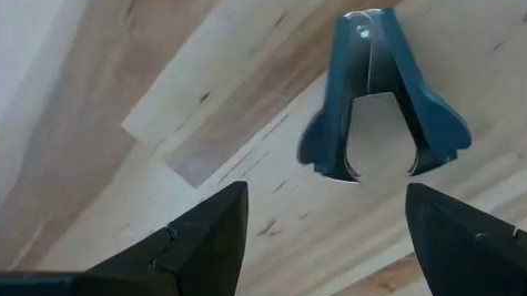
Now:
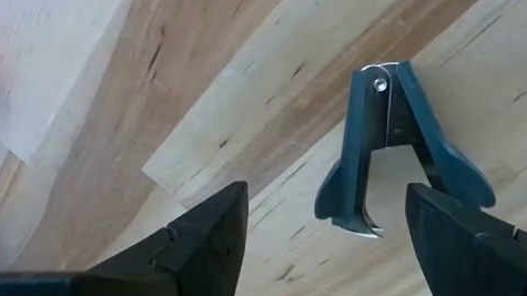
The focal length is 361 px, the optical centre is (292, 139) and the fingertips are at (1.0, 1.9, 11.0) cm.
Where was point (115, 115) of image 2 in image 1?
[92, 69]
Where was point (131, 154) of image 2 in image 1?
[110, 109]
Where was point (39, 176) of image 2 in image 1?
[12, 135]
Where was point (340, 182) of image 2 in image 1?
[322, 131]
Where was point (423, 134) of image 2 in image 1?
[404, 82]
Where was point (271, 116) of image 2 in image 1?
[253, 69]
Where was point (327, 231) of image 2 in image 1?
[309, 184]
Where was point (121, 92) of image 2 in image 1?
[97, 44]
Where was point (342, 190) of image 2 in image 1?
[324, 140]
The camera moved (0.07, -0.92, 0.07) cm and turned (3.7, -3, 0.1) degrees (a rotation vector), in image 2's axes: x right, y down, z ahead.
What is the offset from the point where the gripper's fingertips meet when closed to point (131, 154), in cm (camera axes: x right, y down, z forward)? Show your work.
Same point in image 1: (110, 109)
Lens distortion: small
Corrected for the turn = (110, 109) rotated by (-3.7, 3, -0.1) degrees = (134, 133)
Disparity in y = 133 − 154 = -21 px
Pixels from centre = 133 − 139 = -6 px
Depth = (focal length × move down − pixels from centre × move ahead) / disparity = (361 × (-0.92) − (-6) × 0.07) / (-21) = (-332.12 − (-0.42)) / (-21) = -331.7 / (-21) = 15.8 cm
Right of the camera = (x − centre x) × depth / focal length = (131 − 292) × 15.8 / 361 = -7.0 cm
Down from the camera = (y − centre y) × depth / focal length = (154 − 139) × 15.8 / 361 = 0.7 cm
From the fingertips = (right, down, depth) − fingertips = (-7.0, 0.7, 15.8) − (1.0, 1.9, 11.0) = (-8.0, -1.2, 4.8) cm
Between the fingers? no
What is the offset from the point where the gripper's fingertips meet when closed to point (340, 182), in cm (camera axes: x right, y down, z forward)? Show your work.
Same point in image 1: (322, 131)
Lens distortion: small
Corrected for the turn = (322, 131) rotated by (-3.7, 3, -0.1) degrees = (341, 154)
Disparity in y = 154 − 182 = -28 px
Pixels from centre = 154 − 139 = 15 px
Depth = (focal length × move down − pixels from centre × move ahead) / disparity = (361 × (-0.92) − 15 × 0.07) / (-28) = (-332.12 − 1.05) / (-28) = -333.17 / (-28) = 11.9 cm
Right of the camera = (x − centre x) × depth / focal length = (340 − 292) × 11.9 / 361 = 1.6 cm
Down from the camera = (y − centre y) × depth / focal length = (182 − 139) × 11.9 / 361 = 1.4 cm
From the fingertips = (right, down, depth) − fingertips = (1.6, 1.4, 11.9) − (1.0, 1.9, 11.0) = (0.6, -0.5, 0.9) cm
Between the fingers? maybe
